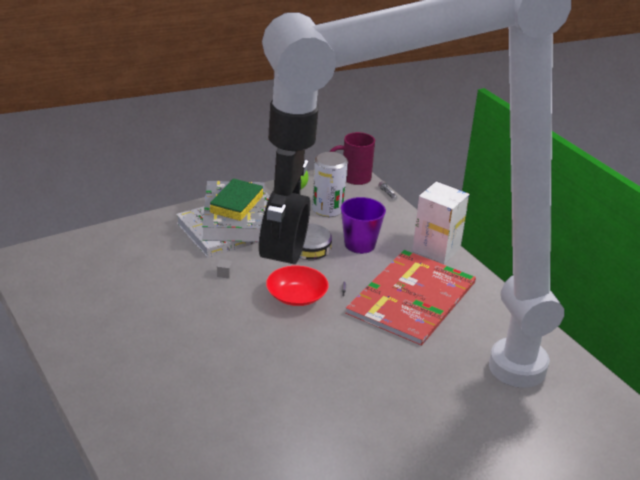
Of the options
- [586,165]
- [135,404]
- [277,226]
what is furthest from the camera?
[586,165]

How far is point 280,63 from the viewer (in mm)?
1166

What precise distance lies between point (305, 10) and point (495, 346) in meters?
3.123

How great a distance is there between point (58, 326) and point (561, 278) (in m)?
1.152

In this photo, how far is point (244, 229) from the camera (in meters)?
1.876

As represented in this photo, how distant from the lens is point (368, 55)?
47.65 inches

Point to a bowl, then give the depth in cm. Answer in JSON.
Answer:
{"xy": [297, 285], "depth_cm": 181.2}

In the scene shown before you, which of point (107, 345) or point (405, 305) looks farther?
point (405, 305)

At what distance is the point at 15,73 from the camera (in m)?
4.120

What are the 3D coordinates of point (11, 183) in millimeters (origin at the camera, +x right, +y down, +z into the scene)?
(-1178, -216, 3732)

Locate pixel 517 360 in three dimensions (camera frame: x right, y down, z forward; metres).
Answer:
(0.325, 0.198, 1.610)

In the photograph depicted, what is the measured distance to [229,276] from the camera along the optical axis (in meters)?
1.823

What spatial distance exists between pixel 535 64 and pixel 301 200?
0.359 metres

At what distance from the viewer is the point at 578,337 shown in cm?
224.4

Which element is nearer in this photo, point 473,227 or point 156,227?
point 156,227

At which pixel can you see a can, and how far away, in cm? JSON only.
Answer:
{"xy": [329, 184], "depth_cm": 197.0}

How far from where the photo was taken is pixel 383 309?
175.1 cm

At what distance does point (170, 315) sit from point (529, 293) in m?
0.626

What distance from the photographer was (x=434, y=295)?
1.794 metres
